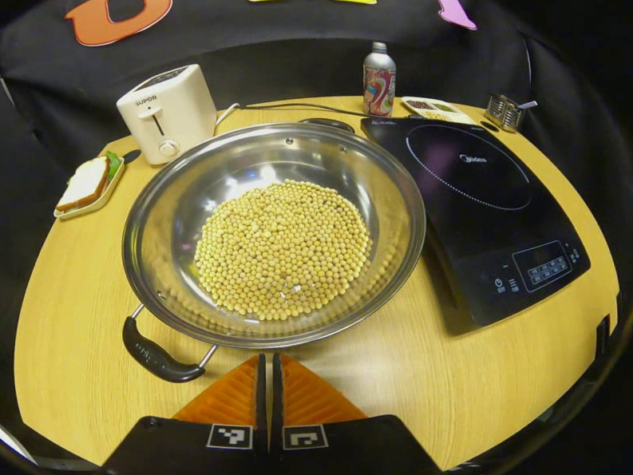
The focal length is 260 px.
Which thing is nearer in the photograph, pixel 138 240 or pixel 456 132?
pixel 138 240

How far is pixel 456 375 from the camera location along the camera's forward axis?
6.47 inches

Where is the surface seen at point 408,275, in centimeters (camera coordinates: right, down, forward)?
(5.6, 2.5, 14.6)

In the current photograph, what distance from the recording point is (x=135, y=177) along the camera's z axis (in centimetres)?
35.5

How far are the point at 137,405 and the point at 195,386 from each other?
0.230 feet

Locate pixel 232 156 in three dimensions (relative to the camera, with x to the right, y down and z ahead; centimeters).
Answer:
(-9.1, -10.6, 26.4)

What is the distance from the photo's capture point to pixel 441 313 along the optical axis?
203mm

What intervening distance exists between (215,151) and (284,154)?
78 millimetres

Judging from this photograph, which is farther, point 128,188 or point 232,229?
point 128,188

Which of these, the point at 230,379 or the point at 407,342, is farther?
the point at 407,342

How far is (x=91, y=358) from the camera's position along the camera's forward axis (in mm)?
159

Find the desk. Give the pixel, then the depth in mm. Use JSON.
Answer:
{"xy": [86, 342], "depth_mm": 169}

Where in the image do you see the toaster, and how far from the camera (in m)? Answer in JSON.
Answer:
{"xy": [166, 112], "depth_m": 0.289}

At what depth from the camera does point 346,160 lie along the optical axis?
0.258m

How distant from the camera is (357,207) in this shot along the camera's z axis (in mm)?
258

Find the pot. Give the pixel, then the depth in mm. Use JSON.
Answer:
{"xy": [166, 223], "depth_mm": 219}

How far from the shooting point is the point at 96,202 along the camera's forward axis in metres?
0.290

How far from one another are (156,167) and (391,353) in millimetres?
463

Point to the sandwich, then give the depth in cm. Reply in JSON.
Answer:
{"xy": [85, 183], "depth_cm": 29.8}

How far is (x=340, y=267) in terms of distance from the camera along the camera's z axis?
0.225 m

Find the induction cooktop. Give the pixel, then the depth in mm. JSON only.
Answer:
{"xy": [485, 199], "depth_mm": 233}

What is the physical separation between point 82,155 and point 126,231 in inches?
26.33

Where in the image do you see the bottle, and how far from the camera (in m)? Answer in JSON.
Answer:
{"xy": [379, 81], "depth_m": 0.383}
